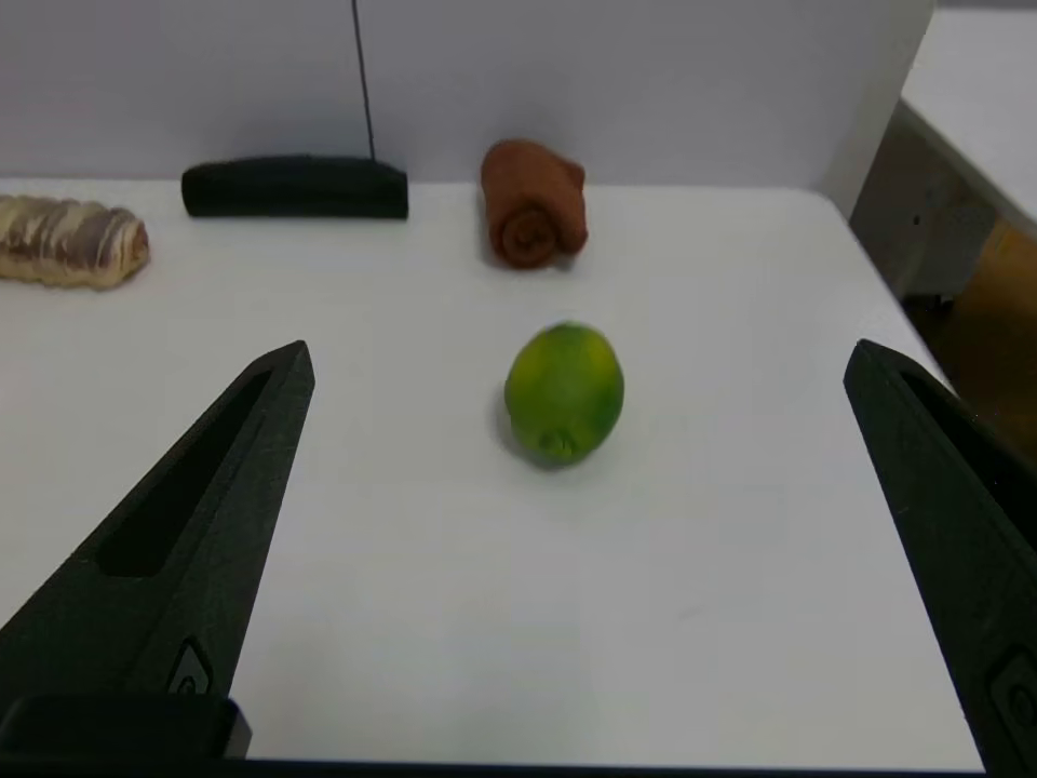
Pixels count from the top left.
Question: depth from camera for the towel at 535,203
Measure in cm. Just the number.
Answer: 48.9

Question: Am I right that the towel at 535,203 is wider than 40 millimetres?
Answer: Yes

